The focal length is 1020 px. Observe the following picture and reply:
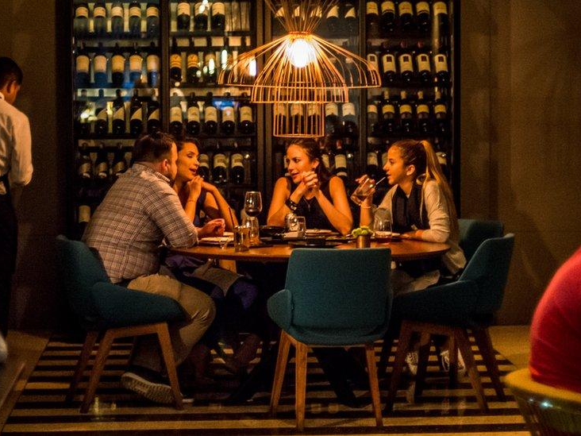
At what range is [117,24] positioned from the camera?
7143mm

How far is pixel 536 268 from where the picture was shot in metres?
7.40

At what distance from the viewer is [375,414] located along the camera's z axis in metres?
4.53

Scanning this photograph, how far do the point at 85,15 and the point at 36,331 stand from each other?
2.22 m

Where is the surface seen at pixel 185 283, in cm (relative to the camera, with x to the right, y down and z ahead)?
(-56, 35, 538)

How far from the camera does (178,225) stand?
4.95 m

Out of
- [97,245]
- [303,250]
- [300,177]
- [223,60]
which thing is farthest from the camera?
[223,60]

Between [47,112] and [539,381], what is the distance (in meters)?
5.31

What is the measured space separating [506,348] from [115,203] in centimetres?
278

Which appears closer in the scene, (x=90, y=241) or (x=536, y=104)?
(x=90, y=241)

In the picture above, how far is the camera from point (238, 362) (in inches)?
206

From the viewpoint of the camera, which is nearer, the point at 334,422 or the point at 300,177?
the point at 334,422

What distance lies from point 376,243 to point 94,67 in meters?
2.85

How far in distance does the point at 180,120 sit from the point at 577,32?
2890 mm

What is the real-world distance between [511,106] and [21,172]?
3466mm

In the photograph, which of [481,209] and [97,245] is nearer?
[97,245]

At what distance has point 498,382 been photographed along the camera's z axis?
5.01 meters

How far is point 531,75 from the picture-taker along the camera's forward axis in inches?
286

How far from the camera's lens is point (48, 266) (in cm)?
714

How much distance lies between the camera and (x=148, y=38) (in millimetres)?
7189

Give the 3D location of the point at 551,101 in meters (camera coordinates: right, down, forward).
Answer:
(1.86, -0.83, 7.27)

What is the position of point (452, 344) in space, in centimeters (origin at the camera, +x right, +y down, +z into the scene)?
(83, 65, 524)

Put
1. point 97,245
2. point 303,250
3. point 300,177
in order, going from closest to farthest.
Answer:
1. point 303,250
2. point 97,245
3. point 300,177
